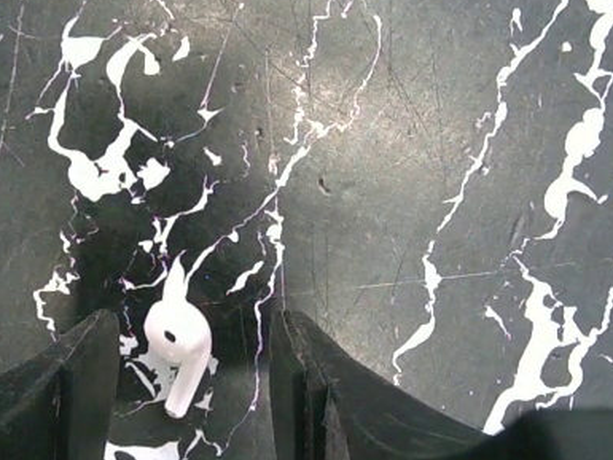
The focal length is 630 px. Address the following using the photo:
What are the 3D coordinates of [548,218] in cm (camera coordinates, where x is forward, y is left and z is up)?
(17.3, -6.3, 0.3)

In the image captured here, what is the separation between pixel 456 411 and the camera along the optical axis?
0.181 m

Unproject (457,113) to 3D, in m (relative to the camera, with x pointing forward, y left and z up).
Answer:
(0.163, -0.037, 0.029)

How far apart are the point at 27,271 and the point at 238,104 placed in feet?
0.225

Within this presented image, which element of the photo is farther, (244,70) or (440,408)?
(440,408)

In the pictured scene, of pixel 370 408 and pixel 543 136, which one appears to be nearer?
pixel 370 408

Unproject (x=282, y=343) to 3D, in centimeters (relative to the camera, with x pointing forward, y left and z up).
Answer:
(12.5, 0.5, -2.3)

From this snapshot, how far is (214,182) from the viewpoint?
15.7 centimetres

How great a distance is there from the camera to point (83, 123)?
0.487ft

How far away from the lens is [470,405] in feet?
0.595

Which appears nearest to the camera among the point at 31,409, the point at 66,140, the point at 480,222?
the point at 31,409

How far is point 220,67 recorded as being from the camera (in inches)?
5.96

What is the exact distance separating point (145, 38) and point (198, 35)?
0.041ft

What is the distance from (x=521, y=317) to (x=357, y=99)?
75mm

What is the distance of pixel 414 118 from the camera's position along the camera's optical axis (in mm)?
162

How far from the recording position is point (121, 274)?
15.8 centimetres

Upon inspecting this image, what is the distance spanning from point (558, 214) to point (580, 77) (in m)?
0.035

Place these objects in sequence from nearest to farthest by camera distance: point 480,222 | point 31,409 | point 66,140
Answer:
point 31,409 < point 66,140 < point 480,222

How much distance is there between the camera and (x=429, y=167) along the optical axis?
16.5 cm

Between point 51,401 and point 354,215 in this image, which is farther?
point 354,215

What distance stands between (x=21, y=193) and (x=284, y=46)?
7.4 cm

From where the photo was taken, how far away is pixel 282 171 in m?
0.159
